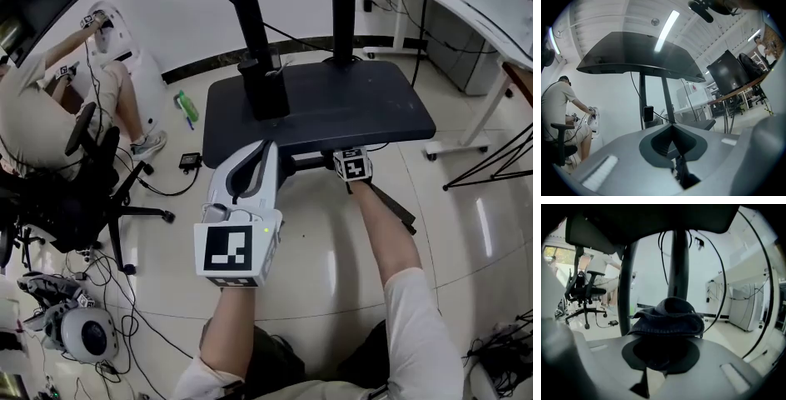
<question>the camera and the point at (621, 344) less than 3 cm apart?</question>
<answer>No.</answer>
<question>Along the viewing direction, how far away is the point at (658, 318), in cm?</question>
<answer>9.0</answer>
<question>depth from camera for the point at (692, 321)
Give it in cm.</question>
<answer>8.7</answer>
<question>Estimate depth: the point at (696, 343). Give it in cm.</question>
<answer>5.9</answer>
<question>How far into the scene is the point at (657, 318), counting from the camera, in cm?</question>
<answer>9.0</answer>
<question>Would the point at (683, 334) be more than 20 cm from the camera in this shot?</question>
<answer>No.</answer>
<question>distance camera the point at (641, 333)
Give it in cm.</question>
<answer>7.7</answer>
<question>Distance of the point at (658, 318) relative to the point at (641, 333), in cm?</question>
<answer>3.5</answer>
